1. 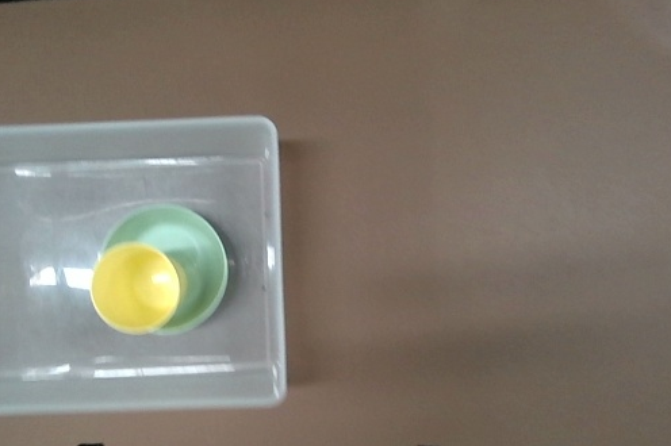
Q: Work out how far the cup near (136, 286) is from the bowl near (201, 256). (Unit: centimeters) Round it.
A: 9
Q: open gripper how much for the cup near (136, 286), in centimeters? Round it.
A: 7
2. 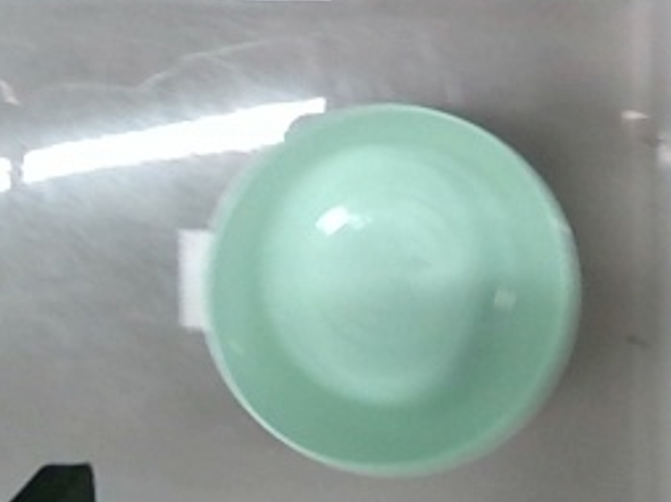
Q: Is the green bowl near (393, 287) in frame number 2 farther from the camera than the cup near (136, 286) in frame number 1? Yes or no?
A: no
